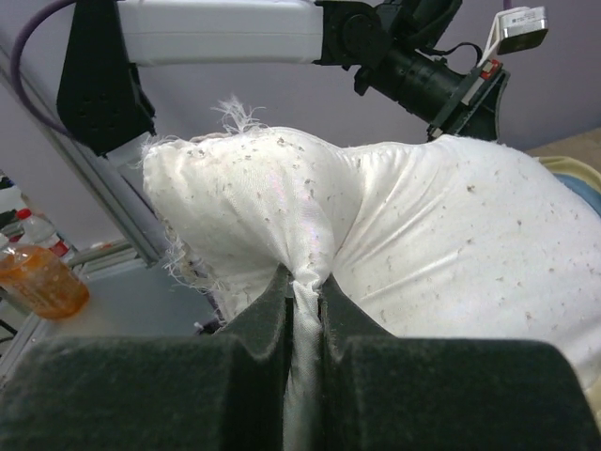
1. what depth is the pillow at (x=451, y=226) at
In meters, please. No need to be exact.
0.17
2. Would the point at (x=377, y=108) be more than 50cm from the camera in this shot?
yes
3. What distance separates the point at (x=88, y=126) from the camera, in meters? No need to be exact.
0.33
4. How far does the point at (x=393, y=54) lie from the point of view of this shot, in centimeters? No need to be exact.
39
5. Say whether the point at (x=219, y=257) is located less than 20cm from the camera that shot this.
yes
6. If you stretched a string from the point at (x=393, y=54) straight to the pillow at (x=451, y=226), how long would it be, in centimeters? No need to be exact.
29
